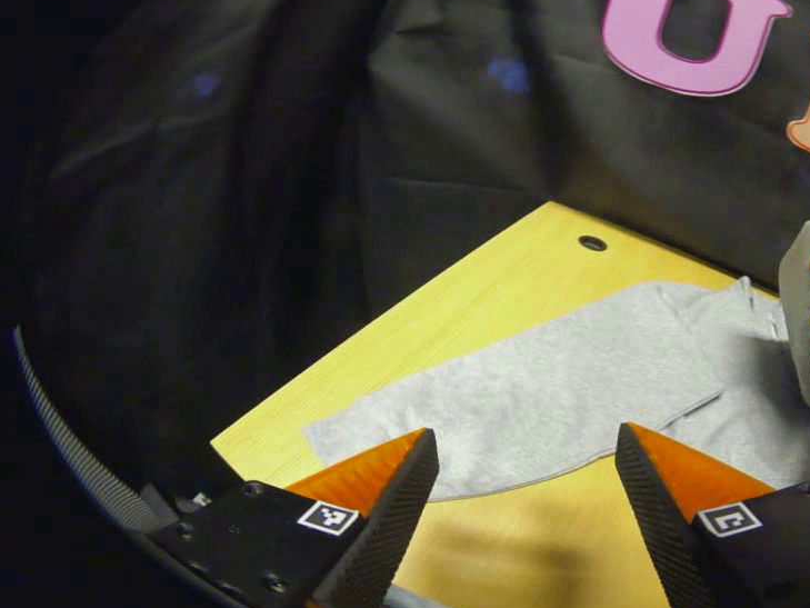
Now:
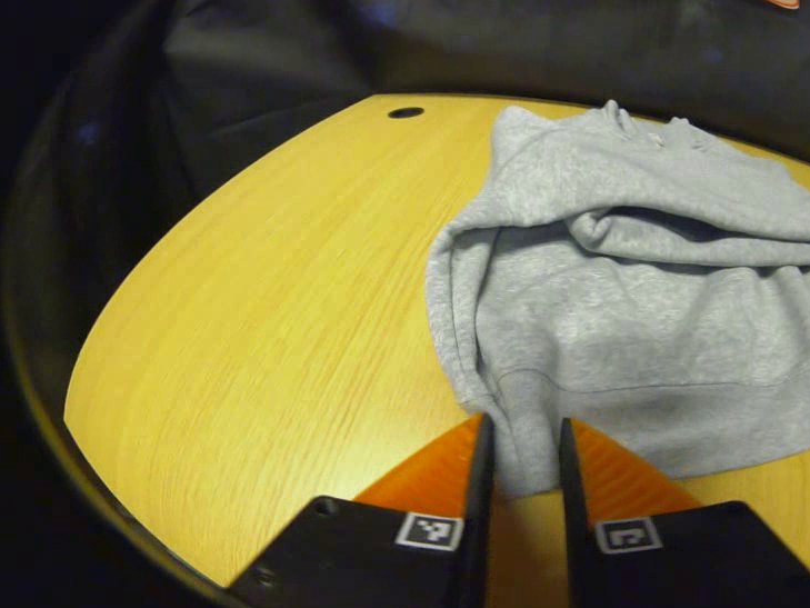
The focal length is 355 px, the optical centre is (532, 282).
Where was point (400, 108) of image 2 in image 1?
[585, 234]
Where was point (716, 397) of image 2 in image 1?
hidden
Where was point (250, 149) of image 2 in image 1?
[422, 208]
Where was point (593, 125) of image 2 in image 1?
[735, 301]
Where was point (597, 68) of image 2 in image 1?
[740, 243]
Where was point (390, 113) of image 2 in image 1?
[579, 238]
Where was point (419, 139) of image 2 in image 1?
[606, 275]
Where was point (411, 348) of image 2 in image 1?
hidden
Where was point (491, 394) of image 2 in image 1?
hidden
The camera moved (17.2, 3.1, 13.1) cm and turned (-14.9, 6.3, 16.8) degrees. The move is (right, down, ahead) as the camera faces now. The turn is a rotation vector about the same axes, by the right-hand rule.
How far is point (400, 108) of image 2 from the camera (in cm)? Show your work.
Match in image 1: (585, 234)
Lens distortion: too large to triangulate
Depth by eye ≈ 46.9 cm
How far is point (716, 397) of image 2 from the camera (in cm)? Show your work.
Match in image 1: hidden, so can't triangulate
Depth by eye ≈ 15.6 cm
